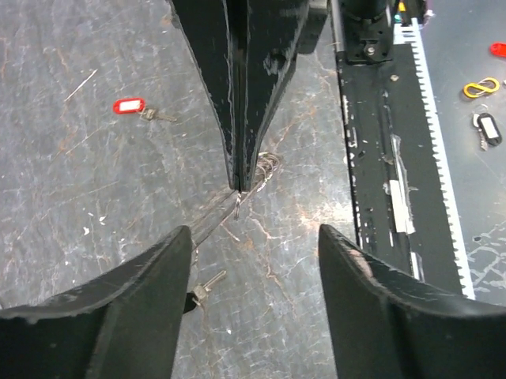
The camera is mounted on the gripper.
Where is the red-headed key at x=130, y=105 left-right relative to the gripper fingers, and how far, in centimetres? Left: 18.3 cm
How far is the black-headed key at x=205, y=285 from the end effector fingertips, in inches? About 11.6 in
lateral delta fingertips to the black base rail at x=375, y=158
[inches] Right: 6.4 in
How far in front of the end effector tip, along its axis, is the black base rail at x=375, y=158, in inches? About 9.6 in
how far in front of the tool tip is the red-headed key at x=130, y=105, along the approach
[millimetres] About 335 mm
